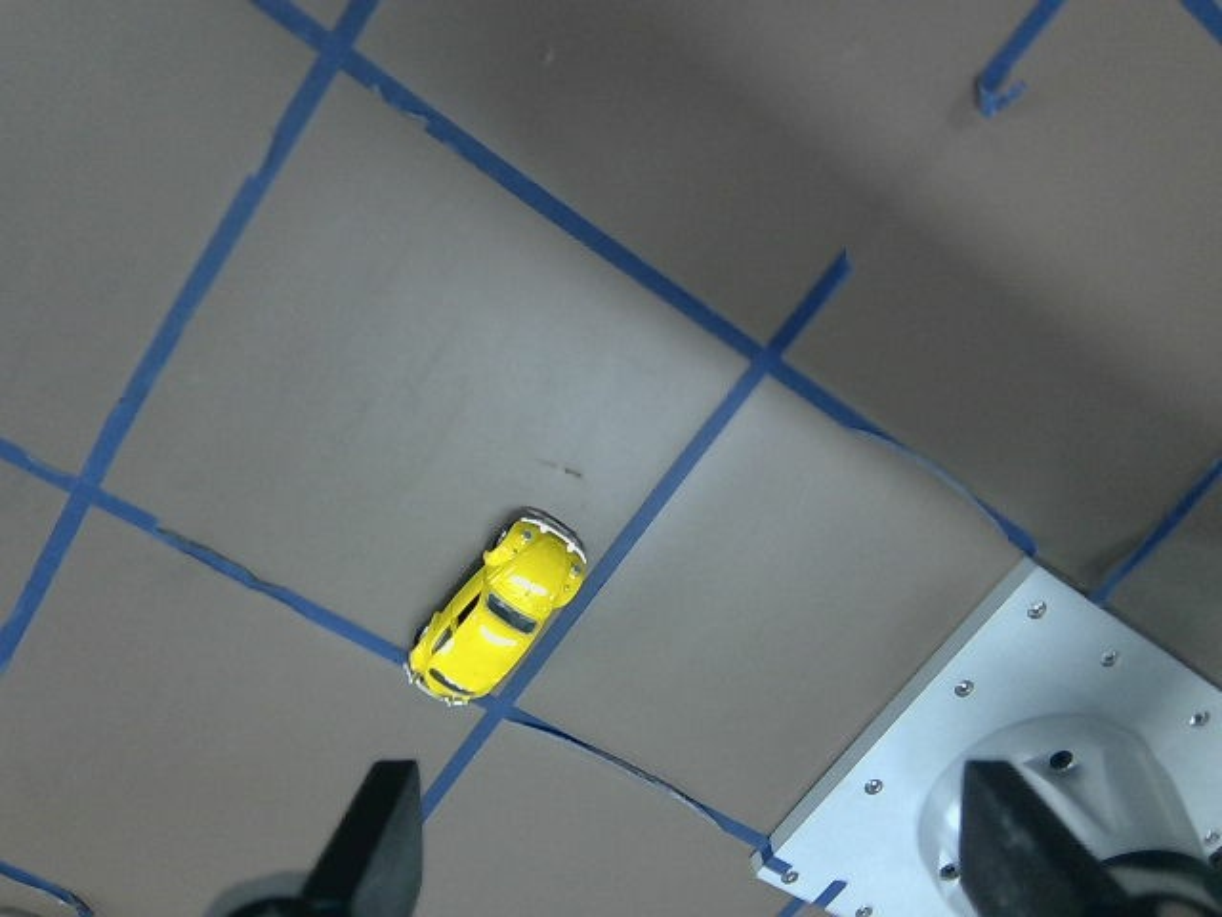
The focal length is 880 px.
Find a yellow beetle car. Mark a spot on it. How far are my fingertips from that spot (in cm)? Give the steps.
Where the fingertips would meet: at (684, 778), depth ~ 16.0 cm
Yellow beetle car: at (531, 574), depth ~ 43.7 cm
Ahead = object depth - fingertip depth = 43.7 - 16.0 = 27.7 cm
Right of the fingertips ~ -5.5 cm
Down from the fingertips ~ 0.0 cm
Distance = sqrt(ahead**2 + right**2 + down**2) = sqrt(27.7**2 + (-5.5)**2 + 0.0**2) = 28.2 cm
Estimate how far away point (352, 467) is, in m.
0.434
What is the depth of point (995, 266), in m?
0.429
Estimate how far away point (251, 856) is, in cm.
51.3
